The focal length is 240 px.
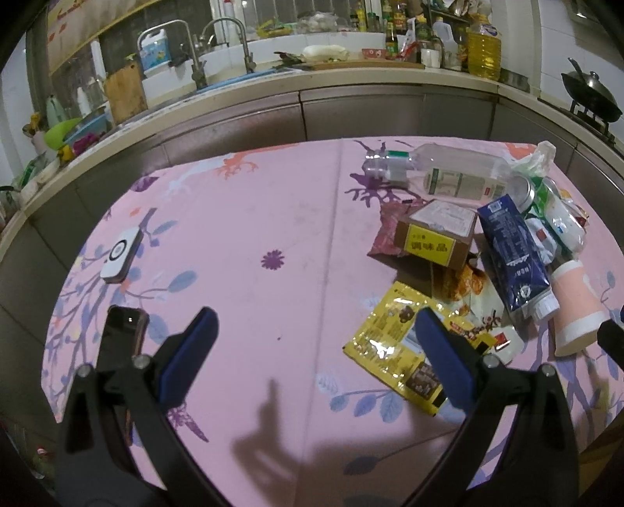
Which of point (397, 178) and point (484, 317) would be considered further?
point (397, 178)

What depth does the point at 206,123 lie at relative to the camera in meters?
0.498

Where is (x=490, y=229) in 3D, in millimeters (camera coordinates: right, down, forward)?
(176, -22, 188)

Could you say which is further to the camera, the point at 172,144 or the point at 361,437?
the point at 172,144

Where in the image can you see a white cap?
(544,306)

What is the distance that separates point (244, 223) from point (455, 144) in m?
0.430

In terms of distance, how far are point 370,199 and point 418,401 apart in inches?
9.37

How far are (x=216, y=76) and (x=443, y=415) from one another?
1.215 meters

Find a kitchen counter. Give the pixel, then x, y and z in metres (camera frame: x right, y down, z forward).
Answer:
(312, 81), at (-0.001, -0.424, 0.482)

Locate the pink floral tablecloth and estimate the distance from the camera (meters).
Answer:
(272, 217), 0.300 meters

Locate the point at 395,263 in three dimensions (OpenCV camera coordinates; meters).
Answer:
(0.083, 0.010, 0.229)

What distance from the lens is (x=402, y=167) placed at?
27.3cm

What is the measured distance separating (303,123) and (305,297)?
51.1cm

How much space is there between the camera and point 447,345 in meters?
0.076

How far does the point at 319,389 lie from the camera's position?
0.547 ft

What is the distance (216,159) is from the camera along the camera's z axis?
46.9 cm

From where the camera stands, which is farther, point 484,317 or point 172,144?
point 172,144

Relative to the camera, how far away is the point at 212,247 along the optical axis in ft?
0.920

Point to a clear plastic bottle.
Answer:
[448, 171]

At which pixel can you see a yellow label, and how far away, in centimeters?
[432, 236], 15.7 centimeters

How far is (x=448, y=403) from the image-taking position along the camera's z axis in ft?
0.457

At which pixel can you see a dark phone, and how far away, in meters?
(125, 331), 0.200 meters

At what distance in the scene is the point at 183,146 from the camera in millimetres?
522
